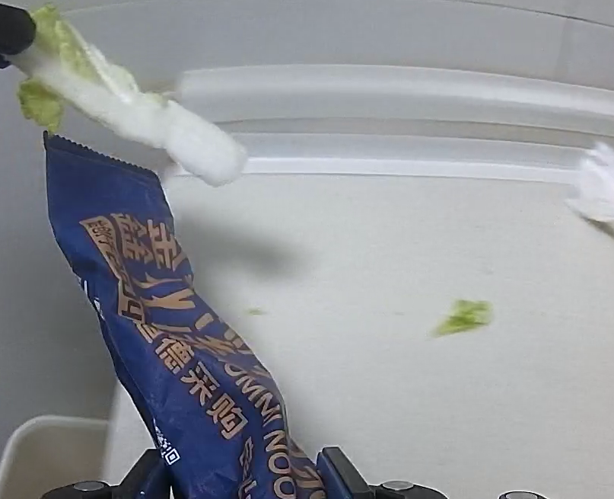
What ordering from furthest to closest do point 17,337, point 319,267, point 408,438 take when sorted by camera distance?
point 17,337
point 319,267
point 408,438

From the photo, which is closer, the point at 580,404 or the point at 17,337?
the point at 580,404

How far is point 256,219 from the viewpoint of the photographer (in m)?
0.338

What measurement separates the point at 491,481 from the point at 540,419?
0.043 meters

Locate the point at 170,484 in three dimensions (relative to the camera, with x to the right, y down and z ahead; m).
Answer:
(-0.028, 0.049, 0.110)

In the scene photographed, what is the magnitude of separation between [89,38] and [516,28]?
25.7 centimetres

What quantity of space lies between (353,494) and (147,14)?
0.975ft

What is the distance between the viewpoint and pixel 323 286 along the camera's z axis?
299 millimetres

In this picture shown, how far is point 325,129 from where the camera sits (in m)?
0.350

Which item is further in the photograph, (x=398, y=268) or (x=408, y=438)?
(x=398, y=268)

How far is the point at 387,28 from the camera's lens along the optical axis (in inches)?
12.52

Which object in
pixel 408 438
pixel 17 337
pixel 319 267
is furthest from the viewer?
pixel 17 337

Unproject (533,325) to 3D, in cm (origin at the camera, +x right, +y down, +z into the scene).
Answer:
(12.0, 3.7, 28.3)

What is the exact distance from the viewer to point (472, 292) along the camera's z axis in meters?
0.299

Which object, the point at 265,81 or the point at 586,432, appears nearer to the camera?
the point at 586,432

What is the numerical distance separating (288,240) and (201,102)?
0.338 feet

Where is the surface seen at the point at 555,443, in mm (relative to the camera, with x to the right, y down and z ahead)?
(115, 84, 232)

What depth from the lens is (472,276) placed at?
0.308m

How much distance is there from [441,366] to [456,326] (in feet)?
0.089

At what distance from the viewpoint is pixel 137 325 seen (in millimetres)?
117

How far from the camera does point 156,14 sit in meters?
0.308

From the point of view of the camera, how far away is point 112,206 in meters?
0.128

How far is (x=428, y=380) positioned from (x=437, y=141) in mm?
165
